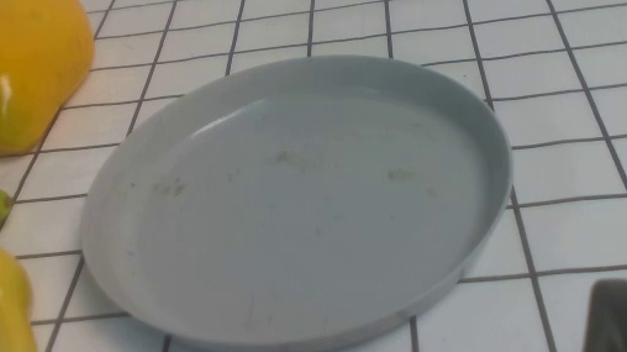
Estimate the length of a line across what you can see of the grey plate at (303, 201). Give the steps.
True size ~ 19.8 cm
Opposite edges: (85, 260), (511, 154)
Apparent size = sqrt((511 - 85)**2 + (260 - 154)**2) = 439 px
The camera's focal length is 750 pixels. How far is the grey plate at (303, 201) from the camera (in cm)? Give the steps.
Depth = focal length * true size / apparent size = 750 * 19.8 / 439 = 33.8 cm
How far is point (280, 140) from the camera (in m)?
0.404
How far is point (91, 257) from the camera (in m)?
0.333
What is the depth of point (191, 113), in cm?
41.7
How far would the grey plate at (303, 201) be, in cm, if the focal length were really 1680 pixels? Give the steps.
Depth = focal length * true size / apparent size = 1680 * 19.8 / 439 = 75.8 cm
